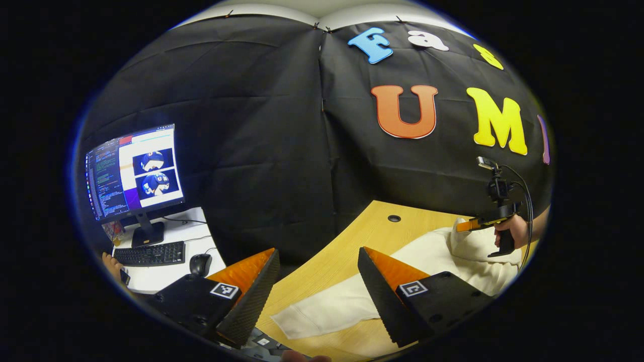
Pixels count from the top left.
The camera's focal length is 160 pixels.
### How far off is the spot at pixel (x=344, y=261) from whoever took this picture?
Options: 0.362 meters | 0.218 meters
0.362 meters

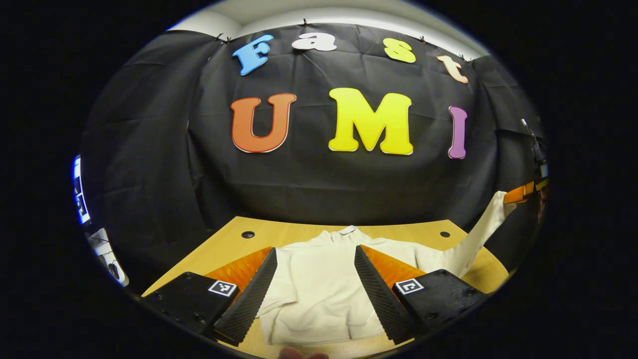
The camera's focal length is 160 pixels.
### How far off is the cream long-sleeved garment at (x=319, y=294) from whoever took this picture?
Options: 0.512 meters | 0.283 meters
0.283 meters

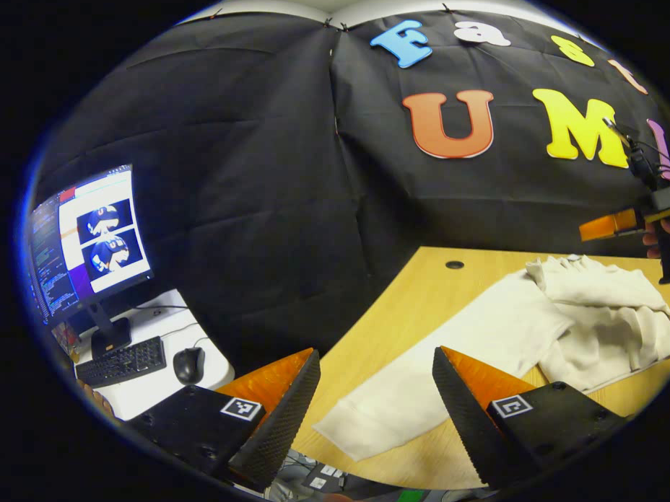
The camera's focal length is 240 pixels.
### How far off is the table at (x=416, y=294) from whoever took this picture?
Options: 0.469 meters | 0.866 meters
0.469 meters

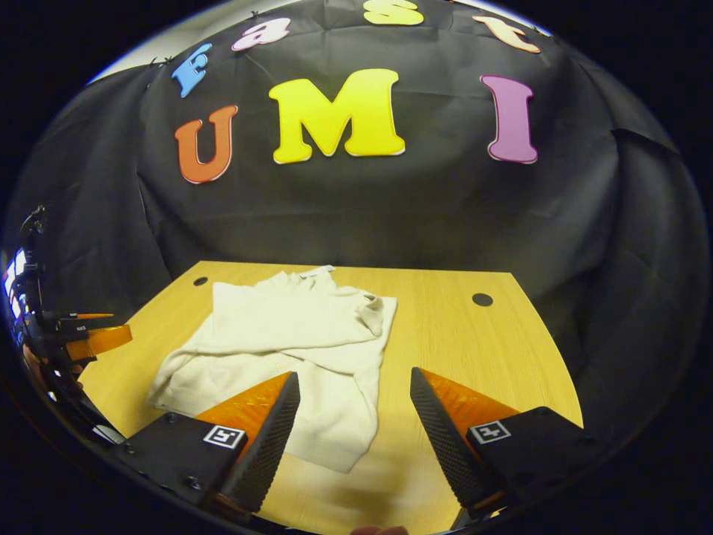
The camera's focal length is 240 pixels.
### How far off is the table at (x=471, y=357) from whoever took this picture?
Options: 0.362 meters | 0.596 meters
0.362 meters

